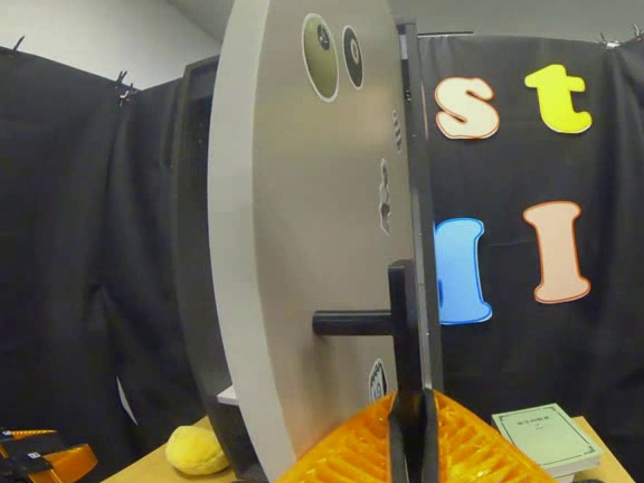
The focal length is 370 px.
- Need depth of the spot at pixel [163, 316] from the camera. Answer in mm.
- Around 864 mm.
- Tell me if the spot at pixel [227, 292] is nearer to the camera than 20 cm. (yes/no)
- yes
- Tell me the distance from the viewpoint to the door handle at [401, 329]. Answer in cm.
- Its depth is about 10.8 cm.
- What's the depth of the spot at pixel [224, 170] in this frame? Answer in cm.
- The camera is 9.7 cm from the spot at pixel [224, 170].
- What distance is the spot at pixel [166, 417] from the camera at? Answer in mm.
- 827 mm or so.
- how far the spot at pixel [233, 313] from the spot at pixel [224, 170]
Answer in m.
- Just about 0.045 m.
